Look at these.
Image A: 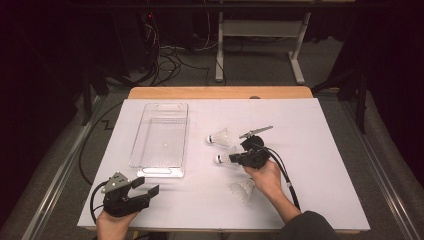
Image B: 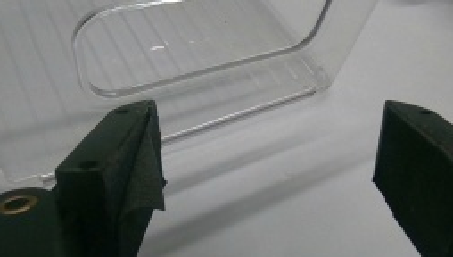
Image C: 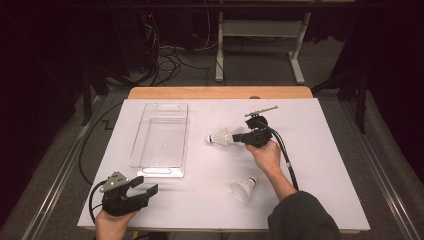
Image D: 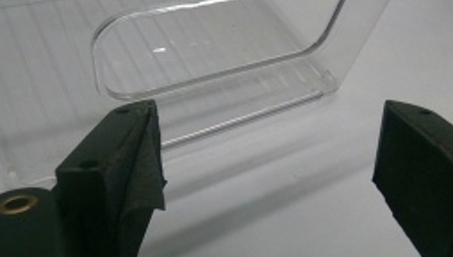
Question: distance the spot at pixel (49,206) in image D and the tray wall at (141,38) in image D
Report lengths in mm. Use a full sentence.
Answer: A straight line from the spot at pixel (49,206) in image D to the tray wall at (141,38) in image D would be 137 mm long.

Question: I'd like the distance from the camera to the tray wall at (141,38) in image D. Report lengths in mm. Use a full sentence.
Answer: The range from the camera to the tray wall at (141,38) in image D is 196 mm.

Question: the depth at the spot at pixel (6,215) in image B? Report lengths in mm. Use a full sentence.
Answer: The distance between the lens and the spot at pixel (6,215) in image B is 71 mm.

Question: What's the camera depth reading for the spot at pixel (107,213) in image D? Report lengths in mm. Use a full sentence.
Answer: Looking through the camera, the spot at pixel (107,213) in image D is about 74 mm away.

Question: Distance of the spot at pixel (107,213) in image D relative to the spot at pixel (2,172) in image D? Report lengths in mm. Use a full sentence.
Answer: The distance separating the spot at pixel (2,172) in image D and the spot at pixel (107,213) in image D is roughly 83 mm.

